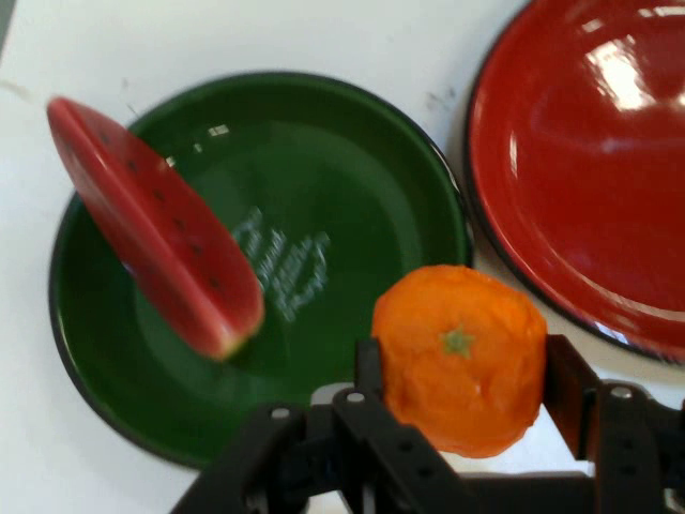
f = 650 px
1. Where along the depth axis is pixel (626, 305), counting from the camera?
32.8 cm
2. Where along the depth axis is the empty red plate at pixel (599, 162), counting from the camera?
35.5 cm
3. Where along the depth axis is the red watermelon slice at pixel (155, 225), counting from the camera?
29.3 cm
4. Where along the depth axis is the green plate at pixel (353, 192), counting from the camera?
36.7 cm
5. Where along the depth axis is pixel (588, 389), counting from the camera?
14.4 cm
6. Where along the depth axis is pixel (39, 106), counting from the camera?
41.0 cm
